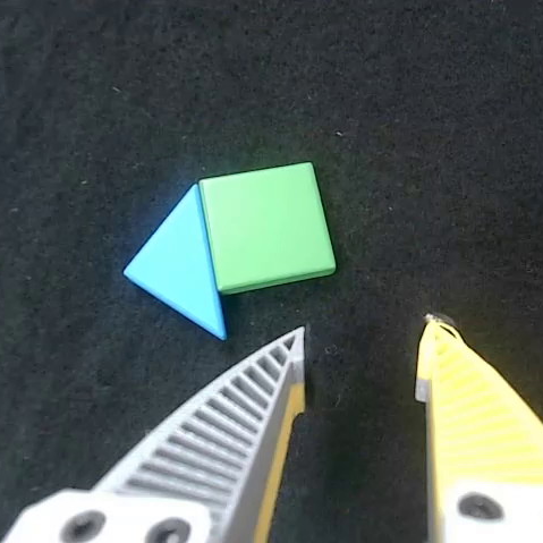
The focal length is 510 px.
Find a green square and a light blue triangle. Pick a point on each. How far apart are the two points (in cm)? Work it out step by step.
Green square: at (266, 226), depth ~ 15.3 cm
Light blue triangle: at (180, 272), depth ~ 14.8 cm
Gap across the image ~ 2.7 cm
Depth gap = 15.3 - 14.8 = 0.5 cm
Distance = sqrt(gap across the image**2 + depth gap**2) = sqrt(2.7**2 + 0.5**2) = 2.7 cm
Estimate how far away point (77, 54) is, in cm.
16.8
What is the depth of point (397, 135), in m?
0.17
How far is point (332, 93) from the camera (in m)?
0.17
